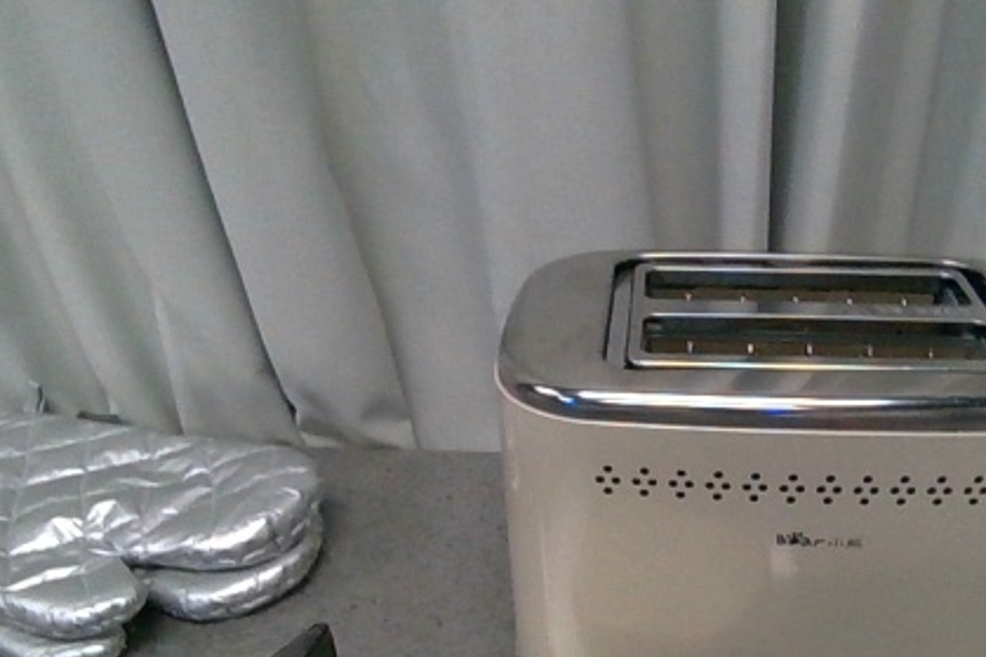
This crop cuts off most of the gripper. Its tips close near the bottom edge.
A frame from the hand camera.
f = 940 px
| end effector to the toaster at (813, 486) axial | 8.4 inches |
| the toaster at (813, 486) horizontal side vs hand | right |
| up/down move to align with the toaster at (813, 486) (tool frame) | down by 4.6 inches |
